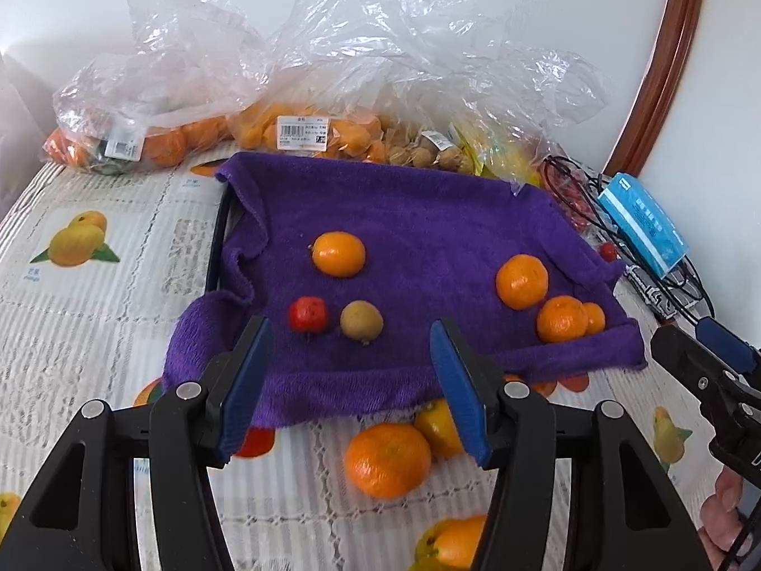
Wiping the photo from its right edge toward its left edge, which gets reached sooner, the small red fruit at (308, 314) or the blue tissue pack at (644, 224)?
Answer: the blue tissue pack
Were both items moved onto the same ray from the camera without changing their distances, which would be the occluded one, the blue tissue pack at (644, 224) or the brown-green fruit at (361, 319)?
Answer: the blue tissue pack
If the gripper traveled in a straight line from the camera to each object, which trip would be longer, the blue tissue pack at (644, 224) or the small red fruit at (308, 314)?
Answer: the blue tissue pack
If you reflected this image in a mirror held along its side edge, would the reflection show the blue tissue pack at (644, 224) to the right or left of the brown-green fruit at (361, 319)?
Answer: left
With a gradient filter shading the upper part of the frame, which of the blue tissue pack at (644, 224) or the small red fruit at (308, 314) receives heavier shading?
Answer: the blue tissue pack
